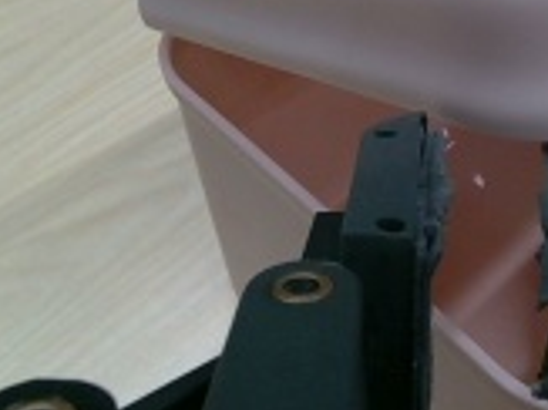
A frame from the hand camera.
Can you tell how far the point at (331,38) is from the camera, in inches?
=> Approx. 4.7in.
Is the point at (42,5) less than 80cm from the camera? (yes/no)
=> Yes.
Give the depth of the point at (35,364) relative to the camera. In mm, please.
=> Approx. 292mm.
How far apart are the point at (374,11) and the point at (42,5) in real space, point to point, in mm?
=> Approx. 362mm.
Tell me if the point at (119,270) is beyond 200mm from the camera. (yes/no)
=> Yes.
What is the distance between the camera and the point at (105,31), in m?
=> Approx. 0.406m.
